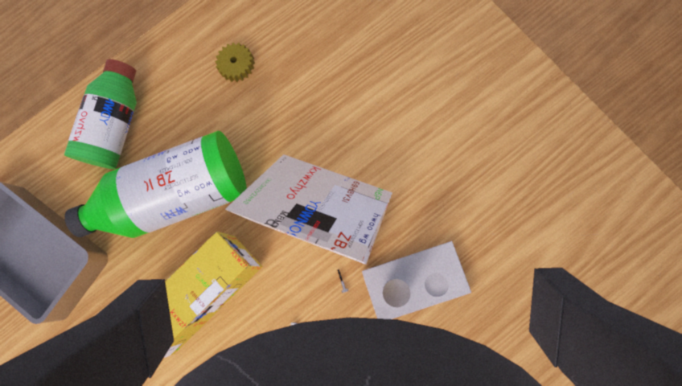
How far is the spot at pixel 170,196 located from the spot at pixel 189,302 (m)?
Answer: 0.10 meters.
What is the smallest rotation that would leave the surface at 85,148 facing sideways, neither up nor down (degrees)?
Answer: 71 degrees.
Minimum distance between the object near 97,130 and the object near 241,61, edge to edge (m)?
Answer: 0.08 meters.
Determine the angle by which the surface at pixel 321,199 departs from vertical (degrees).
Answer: 40 degrees.
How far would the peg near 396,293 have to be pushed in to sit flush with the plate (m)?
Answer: 0.07 meters.
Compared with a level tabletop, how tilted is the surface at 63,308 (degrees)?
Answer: 90 degrees.
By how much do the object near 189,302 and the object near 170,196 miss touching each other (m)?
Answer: 0.03 meters.
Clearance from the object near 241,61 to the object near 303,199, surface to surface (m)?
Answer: 0.10 meters.
